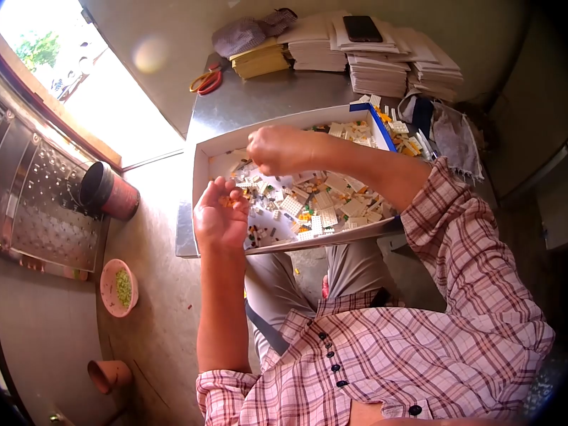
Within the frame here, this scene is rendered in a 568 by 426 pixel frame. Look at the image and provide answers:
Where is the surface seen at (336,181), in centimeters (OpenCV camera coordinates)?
(9.2, -5.5, 37.4)

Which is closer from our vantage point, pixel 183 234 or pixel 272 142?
pixel 272 142

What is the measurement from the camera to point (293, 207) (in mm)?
377

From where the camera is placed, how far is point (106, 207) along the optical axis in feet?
3.500

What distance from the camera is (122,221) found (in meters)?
1.290

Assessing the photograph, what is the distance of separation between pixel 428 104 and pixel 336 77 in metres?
0.271

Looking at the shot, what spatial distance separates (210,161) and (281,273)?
332mm

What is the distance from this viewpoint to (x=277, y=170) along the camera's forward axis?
31.2cm

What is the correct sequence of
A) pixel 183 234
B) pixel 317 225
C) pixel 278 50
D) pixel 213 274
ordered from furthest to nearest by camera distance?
pixel 278 50 > pixel 183 234 > pixel 317 225 > pixel 213 274

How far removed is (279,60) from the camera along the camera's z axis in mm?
481

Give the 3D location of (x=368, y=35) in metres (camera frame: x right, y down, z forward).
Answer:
(0.196, -0.395, 0.343)

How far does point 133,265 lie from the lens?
45.51 inches

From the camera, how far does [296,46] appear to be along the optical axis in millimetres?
432

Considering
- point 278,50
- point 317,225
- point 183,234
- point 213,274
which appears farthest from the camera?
point 278,50

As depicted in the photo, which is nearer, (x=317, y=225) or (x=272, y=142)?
(x=272, y=142)

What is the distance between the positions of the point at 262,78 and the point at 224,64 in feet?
0.596

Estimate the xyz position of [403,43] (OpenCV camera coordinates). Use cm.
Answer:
(29.2, -39.9, 34.3)

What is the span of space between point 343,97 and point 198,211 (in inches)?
17.12

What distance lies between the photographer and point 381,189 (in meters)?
0.265

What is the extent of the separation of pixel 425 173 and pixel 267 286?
1.400 ft

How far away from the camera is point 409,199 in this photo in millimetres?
253

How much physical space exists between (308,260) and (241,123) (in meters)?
0.726

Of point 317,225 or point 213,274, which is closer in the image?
point 213,274
